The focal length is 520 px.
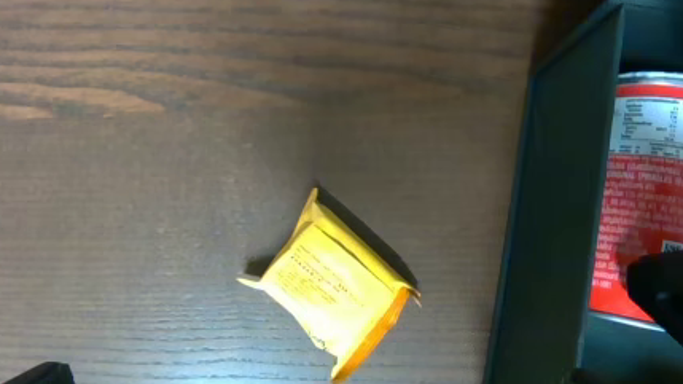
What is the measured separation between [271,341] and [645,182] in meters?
0.183

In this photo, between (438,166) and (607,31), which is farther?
(438,166)

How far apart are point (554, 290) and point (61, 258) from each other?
240mm

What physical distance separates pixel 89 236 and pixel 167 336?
0.067 m

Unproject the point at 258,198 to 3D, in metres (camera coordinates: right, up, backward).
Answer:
(-0.044, -0.003, -0.270)

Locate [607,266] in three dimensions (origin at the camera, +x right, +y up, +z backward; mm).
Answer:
(105, -30, -210)

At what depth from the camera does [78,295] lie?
261mm

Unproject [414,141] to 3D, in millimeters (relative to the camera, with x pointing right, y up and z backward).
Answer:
(38, 27, -277)

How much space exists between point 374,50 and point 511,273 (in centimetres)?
13.6

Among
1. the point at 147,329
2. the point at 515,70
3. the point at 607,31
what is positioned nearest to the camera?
the point at 607,31

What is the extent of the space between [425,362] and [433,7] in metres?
0.188

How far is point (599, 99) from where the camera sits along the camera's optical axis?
208mm

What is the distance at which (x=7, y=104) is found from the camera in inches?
10.68

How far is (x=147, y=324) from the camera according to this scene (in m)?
0.261

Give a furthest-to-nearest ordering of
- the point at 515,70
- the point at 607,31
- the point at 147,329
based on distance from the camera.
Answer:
the point at 515,70, the point at 147,329, the point at 607,31

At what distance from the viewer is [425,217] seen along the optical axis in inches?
10.73

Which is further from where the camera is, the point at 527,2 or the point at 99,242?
the point at 527,2

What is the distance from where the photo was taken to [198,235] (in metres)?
0.267

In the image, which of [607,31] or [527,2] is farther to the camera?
[527,2]

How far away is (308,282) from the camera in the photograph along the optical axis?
23.9 cm

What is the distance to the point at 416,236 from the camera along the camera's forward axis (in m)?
0.271

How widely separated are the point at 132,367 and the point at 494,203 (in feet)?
0.676

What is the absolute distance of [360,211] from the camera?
0.272 metres
